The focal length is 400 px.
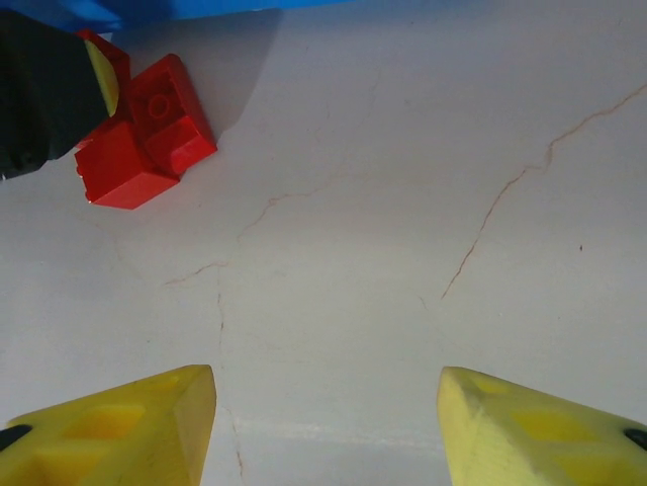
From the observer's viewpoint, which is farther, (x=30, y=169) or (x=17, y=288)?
(x=17, y=288)

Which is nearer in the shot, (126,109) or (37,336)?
(126,109)

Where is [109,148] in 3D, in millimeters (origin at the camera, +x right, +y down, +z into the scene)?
(-114, -51, 213)

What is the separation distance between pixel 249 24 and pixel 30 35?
10.8cm

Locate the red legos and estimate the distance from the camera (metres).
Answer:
(153, 133), 0.218 metres

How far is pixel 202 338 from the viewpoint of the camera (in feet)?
0.751

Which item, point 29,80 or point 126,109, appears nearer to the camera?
point 29,80

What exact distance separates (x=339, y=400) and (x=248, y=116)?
0.162m

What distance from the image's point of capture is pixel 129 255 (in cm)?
24.4

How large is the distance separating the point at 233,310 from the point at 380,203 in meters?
0.101

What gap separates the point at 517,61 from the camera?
7.36 inches

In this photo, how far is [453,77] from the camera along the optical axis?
0.195 m

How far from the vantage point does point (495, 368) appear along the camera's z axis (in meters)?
0.186

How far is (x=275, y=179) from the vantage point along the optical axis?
21.9cm

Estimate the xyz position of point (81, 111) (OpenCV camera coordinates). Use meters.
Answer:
(-0.114, -0.062, 0.187)

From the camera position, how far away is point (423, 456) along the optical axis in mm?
194

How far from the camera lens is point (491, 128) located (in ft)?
0.621

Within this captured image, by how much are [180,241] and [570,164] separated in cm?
20.8
